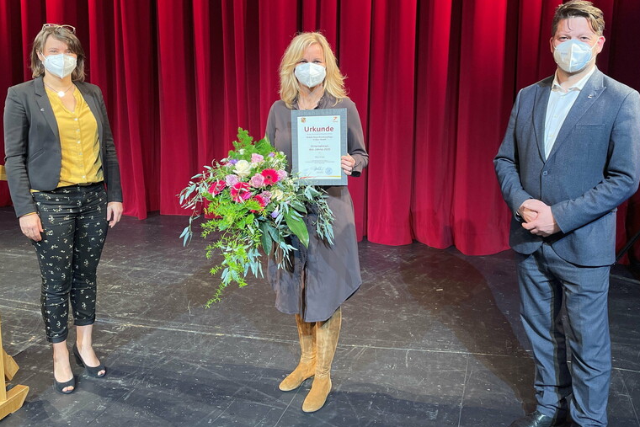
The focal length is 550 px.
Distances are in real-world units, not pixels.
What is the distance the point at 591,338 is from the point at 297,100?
1.34 m

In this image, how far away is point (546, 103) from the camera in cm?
182

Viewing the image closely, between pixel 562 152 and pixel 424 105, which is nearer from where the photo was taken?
pixel 562 152

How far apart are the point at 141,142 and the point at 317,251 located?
4.12 meters

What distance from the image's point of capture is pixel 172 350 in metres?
2.79

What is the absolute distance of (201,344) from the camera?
284cm

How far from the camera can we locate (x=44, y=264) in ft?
7.62

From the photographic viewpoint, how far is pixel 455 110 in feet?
14.8

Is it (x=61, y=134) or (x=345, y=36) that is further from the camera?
(x=345, y=36)

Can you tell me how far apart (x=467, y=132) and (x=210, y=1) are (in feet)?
9.08

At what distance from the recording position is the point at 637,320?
10.1ft

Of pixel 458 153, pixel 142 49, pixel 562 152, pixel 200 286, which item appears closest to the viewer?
pixel 562 152

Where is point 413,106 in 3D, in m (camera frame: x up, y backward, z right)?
(0.88, -4.52, 0.77)

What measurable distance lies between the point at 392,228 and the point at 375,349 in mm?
1977

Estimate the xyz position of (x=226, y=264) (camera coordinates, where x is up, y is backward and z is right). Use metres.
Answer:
(-0.18, -1.96, -0.33)

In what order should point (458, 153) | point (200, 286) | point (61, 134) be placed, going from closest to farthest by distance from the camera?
point (61, 134)
point (200, 286)
point (458, 153)

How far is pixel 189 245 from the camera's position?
457cm

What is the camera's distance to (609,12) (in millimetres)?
3832

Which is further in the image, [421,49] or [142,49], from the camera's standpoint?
[142,49]

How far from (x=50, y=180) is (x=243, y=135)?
2.79ft

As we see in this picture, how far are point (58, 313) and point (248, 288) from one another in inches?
55.2

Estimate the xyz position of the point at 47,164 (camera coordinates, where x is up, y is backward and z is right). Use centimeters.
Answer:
(19, -222, -108)

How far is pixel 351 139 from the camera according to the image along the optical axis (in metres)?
2.13
